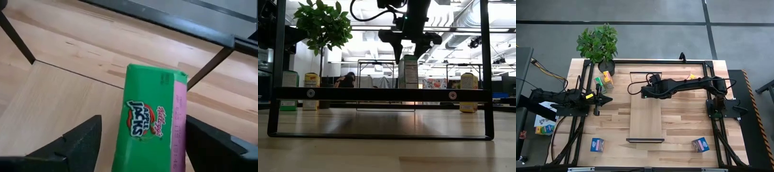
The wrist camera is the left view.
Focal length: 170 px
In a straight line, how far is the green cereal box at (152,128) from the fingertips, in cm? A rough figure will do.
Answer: 2
